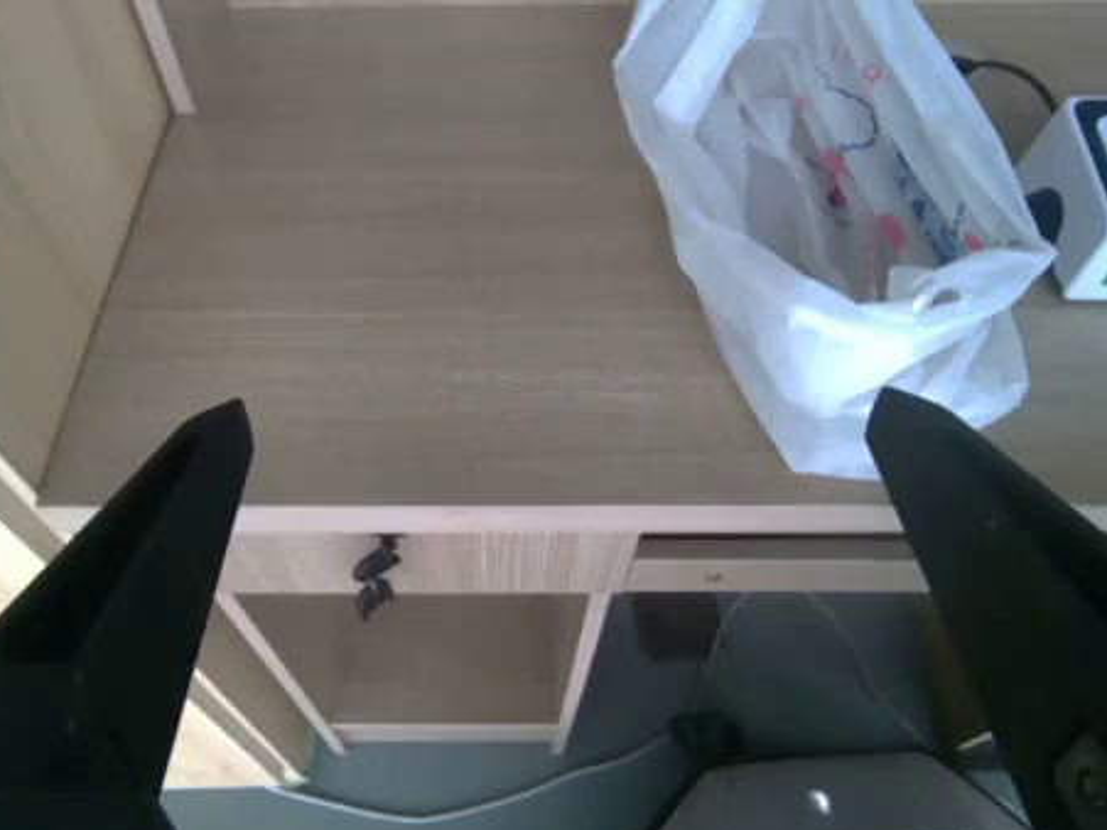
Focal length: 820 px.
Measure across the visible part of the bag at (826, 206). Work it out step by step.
Actual size ≈ 17.4 cm
Opposite edges: (689, 272), (990, 128)
Apparent size = sqrt((990 - 689)^2 + (272 - 128)^2) = 334 px
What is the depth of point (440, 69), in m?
0.61
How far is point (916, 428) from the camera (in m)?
0.12
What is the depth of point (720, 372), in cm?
45.0
